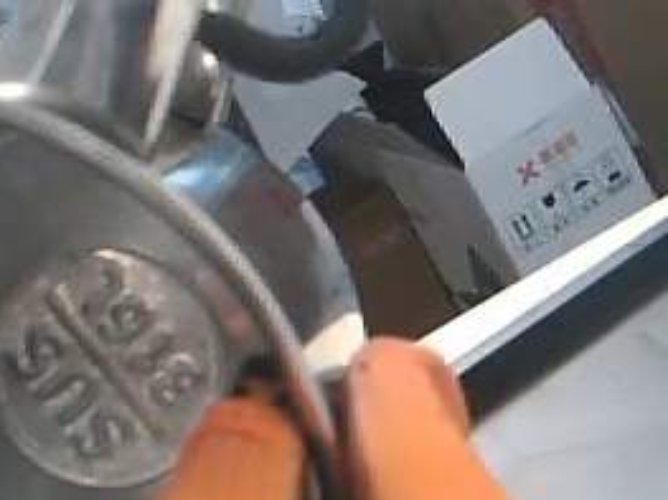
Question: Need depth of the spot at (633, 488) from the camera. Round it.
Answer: Around 26 cm

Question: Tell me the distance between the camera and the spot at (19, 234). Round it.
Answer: Around 14 cm

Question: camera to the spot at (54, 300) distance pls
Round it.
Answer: Around 14 cm

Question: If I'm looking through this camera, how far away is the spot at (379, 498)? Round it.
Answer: Around 9 cm

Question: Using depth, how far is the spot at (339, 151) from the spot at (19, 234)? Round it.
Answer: Around 183 cm

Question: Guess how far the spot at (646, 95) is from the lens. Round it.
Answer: Around 179 cm

